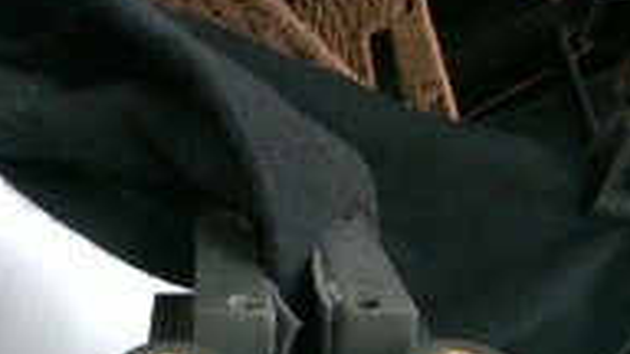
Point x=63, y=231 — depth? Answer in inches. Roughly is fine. 12 inches
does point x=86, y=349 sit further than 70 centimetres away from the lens no
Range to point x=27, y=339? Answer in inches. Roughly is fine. 11 inches
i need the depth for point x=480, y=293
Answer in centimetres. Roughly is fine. 26 centimetres
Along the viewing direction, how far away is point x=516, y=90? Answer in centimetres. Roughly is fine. 157 centimetres
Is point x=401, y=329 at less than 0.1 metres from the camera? yes
